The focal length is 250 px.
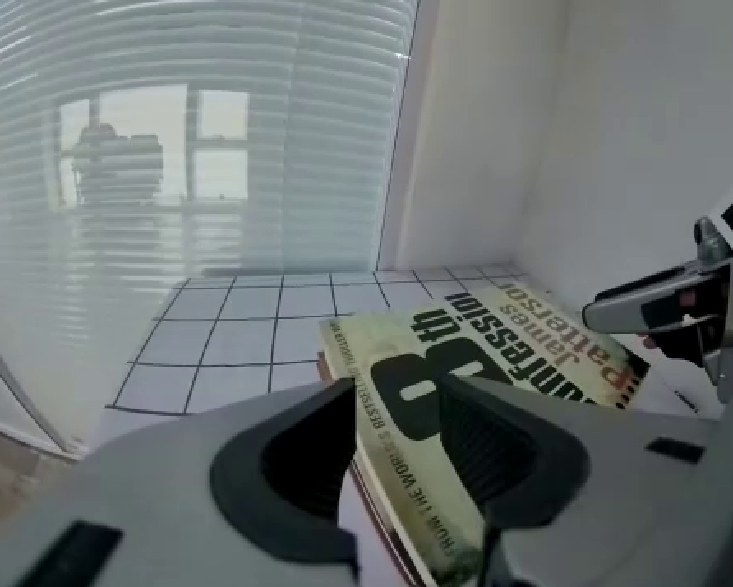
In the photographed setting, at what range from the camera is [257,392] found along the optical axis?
0.194 m

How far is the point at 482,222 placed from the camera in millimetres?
394

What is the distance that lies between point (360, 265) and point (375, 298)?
0.087 metres

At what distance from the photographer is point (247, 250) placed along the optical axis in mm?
343

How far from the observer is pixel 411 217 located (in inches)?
14.21

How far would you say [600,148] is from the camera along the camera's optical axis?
246 mm

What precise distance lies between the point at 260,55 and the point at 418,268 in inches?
15.07

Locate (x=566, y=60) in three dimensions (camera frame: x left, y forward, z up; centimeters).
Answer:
(-35.1, 24.0, 41.0)

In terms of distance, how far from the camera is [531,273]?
42.5cm

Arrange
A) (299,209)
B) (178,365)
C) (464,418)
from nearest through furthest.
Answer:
(464,418)
(178,365)
(299,209)

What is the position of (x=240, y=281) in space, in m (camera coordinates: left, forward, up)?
(0.172, 0.325, 0.013)

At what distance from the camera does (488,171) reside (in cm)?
34.5

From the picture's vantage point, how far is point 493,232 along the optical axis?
1.352 feet

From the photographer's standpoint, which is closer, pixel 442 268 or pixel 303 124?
pixel 303 124

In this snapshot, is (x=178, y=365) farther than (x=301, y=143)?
No

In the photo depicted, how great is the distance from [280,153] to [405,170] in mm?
173

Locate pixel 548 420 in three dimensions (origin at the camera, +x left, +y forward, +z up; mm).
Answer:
(-50, 57, -37)

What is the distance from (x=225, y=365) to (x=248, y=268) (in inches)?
7.16

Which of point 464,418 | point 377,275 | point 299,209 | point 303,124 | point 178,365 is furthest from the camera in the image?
point 377,275

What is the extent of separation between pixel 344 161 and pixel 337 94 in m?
0.090

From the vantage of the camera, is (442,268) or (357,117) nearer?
(357,117)

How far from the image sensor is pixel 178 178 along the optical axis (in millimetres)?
267

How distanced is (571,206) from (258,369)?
19.77 inches
